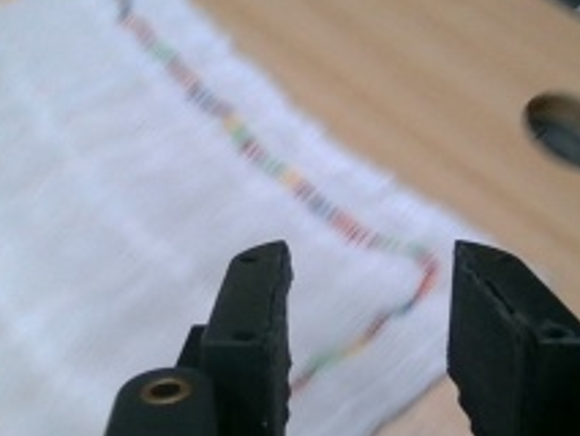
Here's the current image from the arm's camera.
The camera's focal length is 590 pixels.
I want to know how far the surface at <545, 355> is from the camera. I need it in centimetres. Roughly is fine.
Around 7 cm.
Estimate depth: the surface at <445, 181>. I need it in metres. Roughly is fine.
Depth: 0.25 m.
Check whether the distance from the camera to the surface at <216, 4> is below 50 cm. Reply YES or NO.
YES
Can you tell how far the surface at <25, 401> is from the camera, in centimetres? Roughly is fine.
Looks like 18 cm.
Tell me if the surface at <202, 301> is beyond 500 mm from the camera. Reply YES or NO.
NO
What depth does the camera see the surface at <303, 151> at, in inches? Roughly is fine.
10 in.
